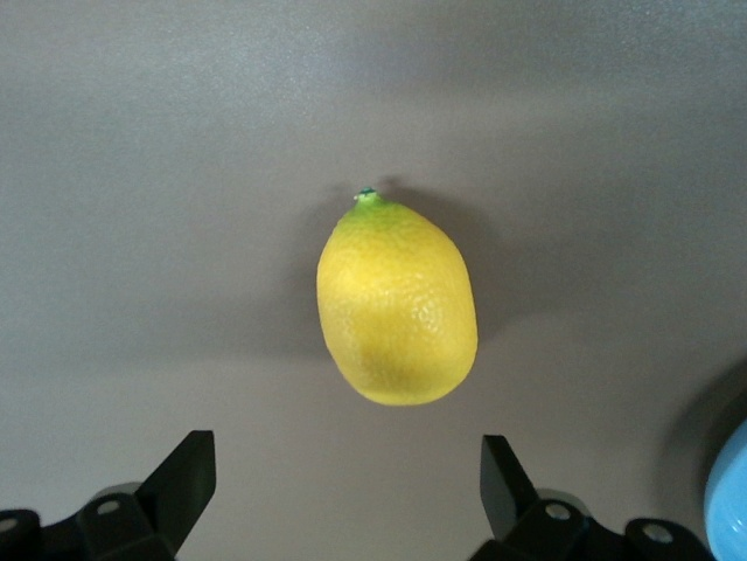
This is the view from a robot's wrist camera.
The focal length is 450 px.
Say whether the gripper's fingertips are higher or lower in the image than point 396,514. In the image, the gripper's fingertips appear higher than point 396,514.
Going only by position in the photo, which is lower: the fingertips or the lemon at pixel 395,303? In the photo, the fingertips appear lower than the lemon at pixel 395,303.
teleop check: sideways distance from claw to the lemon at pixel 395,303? With respect to the gripper tips, the lateral displacement of the lemon at pixel 395,303 is 0.7 inches right.
